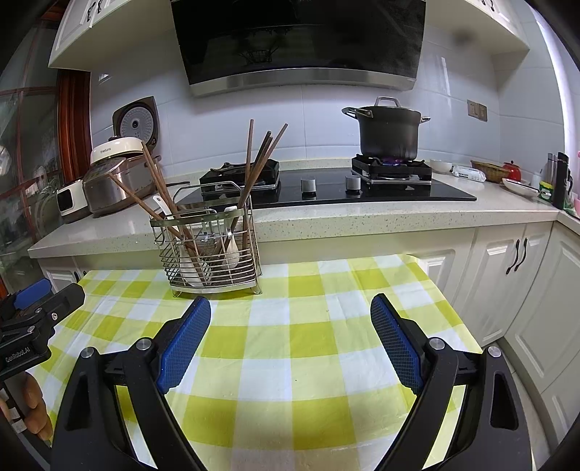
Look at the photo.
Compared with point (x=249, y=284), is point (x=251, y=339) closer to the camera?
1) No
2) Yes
2
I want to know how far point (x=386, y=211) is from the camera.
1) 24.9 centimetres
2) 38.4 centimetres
2
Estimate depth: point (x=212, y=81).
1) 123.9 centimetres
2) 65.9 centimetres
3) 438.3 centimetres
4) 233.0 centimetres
2
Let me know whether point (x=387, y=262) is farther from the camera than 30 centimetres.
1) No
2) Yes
2
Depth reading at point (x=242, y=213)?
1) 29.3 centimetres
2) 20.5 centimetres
1
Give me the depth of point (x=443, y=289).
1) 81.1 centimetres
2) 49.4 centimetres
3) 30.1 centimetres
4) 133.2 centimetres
2
